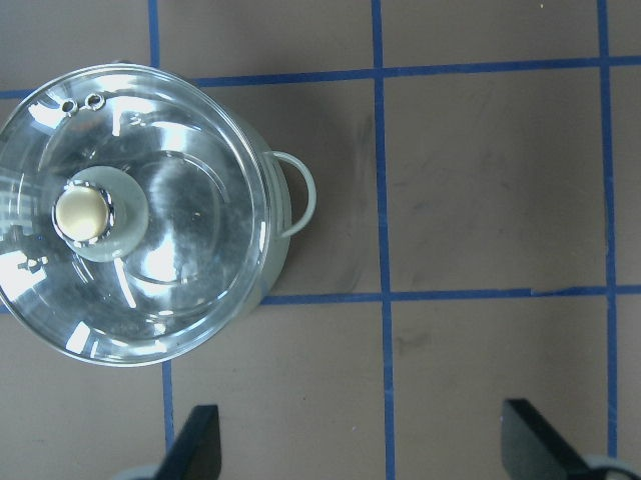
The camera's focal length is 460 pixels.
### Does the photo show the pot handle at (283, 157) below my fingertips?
No.

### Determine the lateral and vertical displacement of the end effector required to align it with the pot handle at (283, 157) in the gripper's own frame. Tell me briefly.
Move 4.4 cm left and 10.5 cm up.

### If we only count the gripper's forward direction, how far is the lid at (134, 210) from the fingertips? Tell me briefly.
I'd say 18.2 cm.

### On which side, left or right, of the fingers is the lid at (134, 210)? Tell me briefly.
It's left for the lid at (134, 210).

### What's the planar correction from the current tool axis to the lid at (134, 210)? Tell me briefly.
Move the gripper 14.9 cm left and 6.3 cm up.

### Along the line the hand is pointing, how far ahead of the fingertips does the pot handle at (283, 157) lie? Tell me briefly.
It's 22.5 cm.

